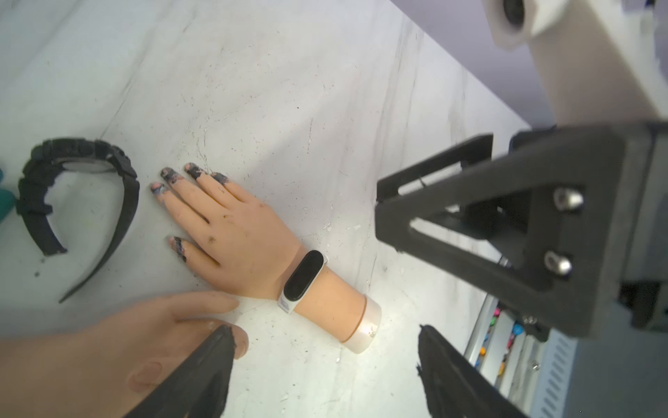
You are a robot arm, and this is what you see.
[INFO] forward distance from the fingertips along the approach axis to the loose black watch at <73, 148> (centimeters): 13
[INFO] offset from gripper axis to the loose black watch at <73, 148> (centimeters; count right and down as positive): (-21, -4)
